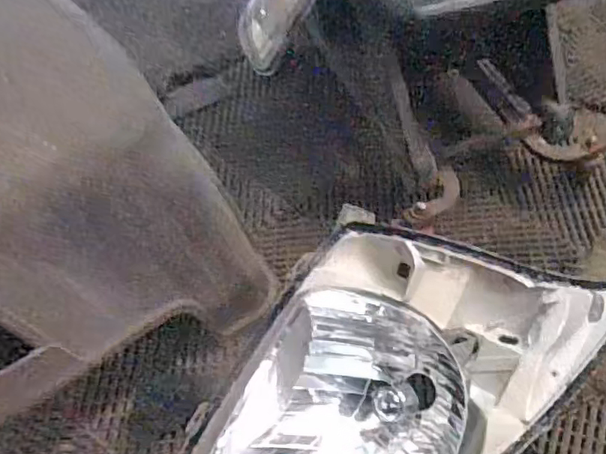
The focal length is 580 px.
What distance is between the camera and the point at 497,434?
0.511 meters

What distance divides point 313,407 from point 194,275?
0.216 meters

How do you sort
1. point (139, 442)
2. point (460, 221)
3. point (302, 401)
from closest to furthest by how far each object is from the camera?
point (302, 401) → point (139, 442) → point (460, 221)

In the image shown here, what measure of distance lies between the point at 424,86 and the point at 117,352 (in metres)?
0.471

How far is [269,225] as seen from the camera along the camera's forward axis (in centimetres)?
90.3

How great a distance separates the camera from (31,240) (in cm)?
59.1

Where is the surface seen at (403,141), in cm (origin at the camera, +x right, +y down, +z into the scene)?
(12.9, -10.5, 74.5)

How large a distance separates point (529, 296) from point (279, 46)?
1.313 ft

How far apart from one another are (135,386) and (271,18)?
44.4 centimetres

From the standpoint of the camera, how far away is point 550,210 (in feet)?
2.629

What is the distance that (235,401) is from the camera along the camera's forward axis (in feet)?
1.875

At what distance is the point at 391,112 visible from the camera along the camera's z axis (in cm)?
74.2

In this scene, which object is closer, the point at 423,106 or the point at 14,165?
the point at 14,165

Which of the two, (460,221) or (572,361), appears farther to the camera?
(460,221)

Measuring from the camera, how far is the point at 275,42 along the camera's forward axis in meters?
0.721

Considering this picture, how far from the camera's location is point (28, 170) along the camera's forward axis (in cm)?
57.5

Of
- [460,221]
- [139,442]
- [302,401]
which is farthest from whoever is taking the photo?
[460,221]

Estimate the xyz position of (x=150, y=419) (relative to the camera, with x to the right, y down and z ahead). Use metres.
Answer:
(-0.177, 0.232, 0.721)

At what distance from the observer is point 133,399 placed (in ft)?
2.351

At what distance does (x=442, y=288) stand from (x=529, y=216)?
11.92 inches

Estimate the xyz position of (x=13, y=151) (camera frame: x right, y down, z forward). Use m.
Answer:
(-0.236, -0.056, 0.584)

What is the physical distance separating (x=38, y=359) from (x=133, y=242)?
0.147 meters
